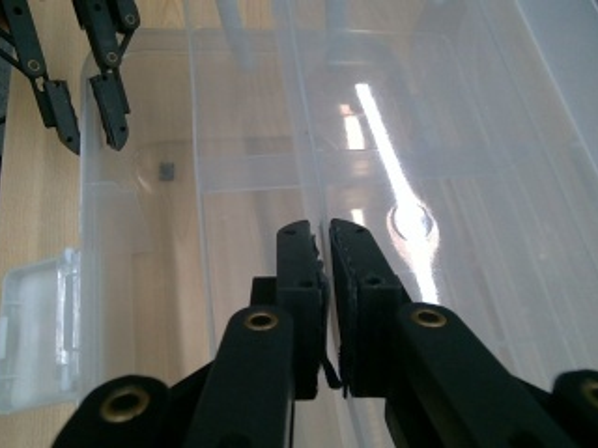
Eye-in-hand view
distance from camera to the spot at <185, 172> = 31.3 centimetres
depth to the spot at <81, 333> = 16.9 centimetres
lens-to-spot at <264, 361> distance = 6.1 centimetres
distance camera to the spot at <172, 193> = 30.5 centimetres
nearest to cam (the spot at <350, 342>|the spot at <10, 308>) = The spot at <350, 342>
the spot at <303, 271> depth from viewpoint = 8.7 centimetres
